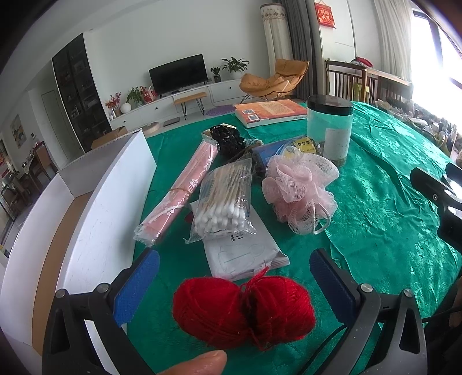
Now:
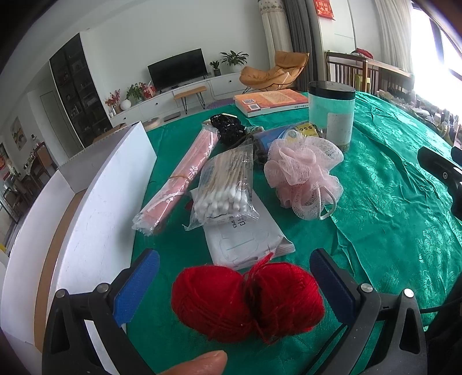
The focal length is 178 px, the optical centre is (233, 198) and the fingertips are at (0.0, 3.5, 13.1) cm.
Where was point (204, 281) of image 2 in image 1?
[204, 292]
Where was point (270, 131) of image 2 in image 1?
[268, 146]
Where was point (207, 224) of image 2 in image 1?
[206, 238]
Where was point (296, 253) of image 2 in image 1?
[291, 266]
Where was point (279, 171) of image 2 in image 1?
[276, 188]
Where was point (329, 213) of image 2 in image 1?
[324, 228]
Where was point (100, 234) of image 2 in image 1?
[102, 244]
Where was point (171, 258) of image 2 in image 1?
[171, 268]
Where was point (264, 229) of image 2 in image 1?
[261, 244]
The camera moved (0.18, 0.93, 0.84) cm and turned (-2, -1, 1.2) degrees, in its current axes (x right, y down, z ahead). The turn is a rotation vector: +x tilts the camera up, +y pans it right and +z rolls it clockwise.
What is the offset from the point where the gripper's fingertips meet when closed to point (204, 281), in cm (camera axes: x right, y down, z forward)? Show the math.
In image 1: (204, 292)
Lens distortion: too large to triangulate
Estimated depth ≈ 11.0 cm
Right of the camera ≈ -2.0 cm
Down from the camera ≈ 5.6 cm
Offset = (right, down, depth) - fingertips = (-2.0, 5.6, 11.0) - (0.0, 3.5, 13.1) = (-2.0, 2.1, -2.1) cm
Between the fingers? maybe
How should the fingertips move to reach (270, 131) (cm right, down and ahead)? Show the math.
In image 1: (268, 146)
Lens distortion: small
Without the rotation = (268, 146) rotated by (2, 1, -1.2) degrees = (270, 138)
Disparity in y = 138 - 131 = 7 px, too small to triangulate
Estimated depth ≈ 24.2 cm
Right of the camera ≈ 5.4 cm
Down from the camera ≈ -9.6 cm
Offset = (right, down, depth) - fingertips = (5.4, -9.6, 24.2) - (0.0, 3.5, 13.1) = (5.4, -13.1, 11.1) cm
Between the fingers? no
